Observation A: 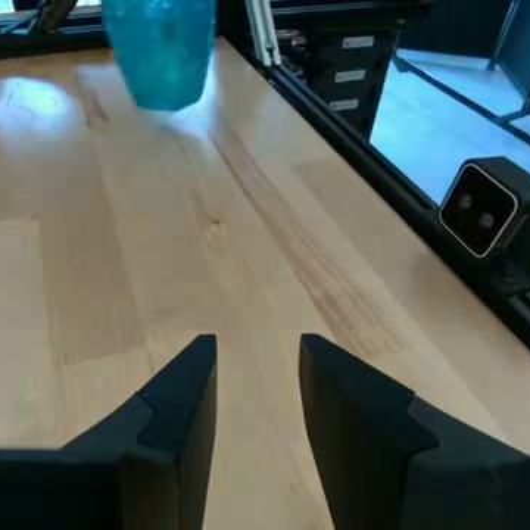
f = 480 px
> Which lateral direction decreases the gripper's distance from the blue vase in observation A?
Left.
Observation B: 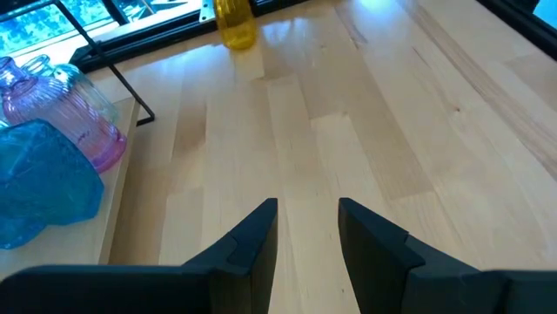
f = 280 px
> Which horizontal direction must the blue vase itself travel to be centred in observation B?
Right.
